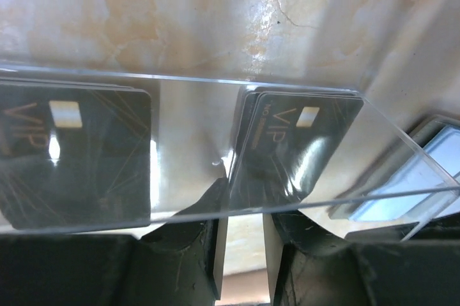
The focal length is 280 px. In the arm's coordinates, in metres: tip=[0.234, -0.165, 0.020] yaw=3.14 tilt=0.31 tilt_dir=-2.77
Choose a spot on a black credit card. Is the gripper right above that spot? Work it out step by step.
Black credit card: at (59, 135)
Going straight down, the gripper lands at: (240, 180)
Gap right in the image ≈ -0.072 m
Gap up in the image ≈ 0.050 m
Image right, in the arm's axes = (cos(yaw), sin(yaw)) = (cos(3.14), sin(3.14)) = (-1.000, 0.002)
Image up, in the arm's axes = (-sin(yaw), cos(yaw)) = (-0.002, -1.000)
Move = gap right × image right + gap up × image up = -0.072 × (-1.000, 0.002) + 0.050 × (-0.002, -1.000) = (0.072, -0.050) m
New position = tip + move = (0.234, -0.165) + (0.072, -0.050) = (0.306, -0.215) m
Length of the move = √(0.072² + (-0.050)²) = 0.088 m
Lined up (within 0.02 m)? 0.088 ≥ 0.02, so no
